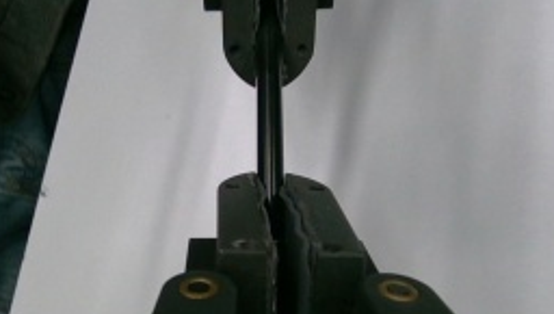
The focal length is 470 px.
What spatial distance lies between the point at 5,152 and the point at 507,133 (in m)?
0.27

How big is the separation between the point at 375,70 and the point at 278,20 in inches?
4.32

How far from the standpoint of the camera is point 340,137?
196 millimetres

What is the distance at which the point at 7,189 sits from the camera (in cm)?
27.5

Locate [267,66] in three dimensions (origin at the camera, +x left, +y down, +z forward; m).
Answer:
(0.003, -0.020, 0.107)

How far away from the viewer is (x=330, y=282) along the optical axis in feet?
0.26

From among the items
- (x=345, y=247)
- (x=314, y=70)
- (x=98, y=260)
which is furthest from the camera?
(x=314, y=70)

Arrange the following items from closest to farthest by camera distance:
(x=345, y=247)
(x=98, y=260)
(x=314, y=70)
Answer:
1. (x=345, y=247)
2. (x=98, y=260)
3. (x=314, y=70)

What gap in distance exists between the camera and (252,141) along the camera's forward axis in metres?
0.19

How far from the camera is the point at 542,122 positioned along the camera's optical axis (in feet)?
0.66

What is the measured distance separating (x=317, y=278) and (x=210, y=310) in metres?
0.02

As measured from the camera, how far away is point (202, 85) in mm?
199

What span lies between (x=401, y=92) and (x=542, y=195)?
6.7 centimetres

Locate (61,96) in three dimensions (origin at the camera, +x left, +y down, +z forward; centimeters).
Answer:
(13.4, -3.8, 28.1)

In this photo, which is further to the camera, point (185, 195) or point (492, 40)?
point (492, 40)

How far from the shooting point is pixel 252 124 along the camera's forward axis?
0.20 metres

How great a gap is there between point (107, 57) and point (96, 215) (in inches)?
2.74

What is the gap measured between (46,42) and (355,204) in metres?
0.21

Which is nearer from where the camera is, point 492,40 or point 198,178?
point 198,178

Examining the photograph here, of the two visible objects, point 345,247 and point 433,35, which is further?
point 433,35

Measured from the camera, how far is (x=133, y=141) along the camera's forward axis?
0.625 ft

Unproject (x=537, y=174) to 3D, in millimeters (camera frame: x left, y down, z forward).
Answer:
(-101, 7, 196)

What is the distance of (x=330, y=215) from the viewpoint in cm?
9.1
